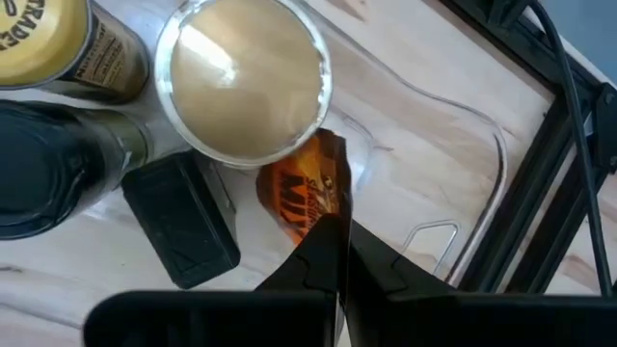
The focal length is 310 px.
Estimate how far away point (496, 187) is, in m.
0.286
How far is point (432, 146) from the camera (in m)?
0.261
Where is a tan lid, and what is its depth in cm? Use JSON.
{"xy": [247, 67], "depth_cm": 10.5}
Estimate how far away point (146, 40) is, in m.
0.195
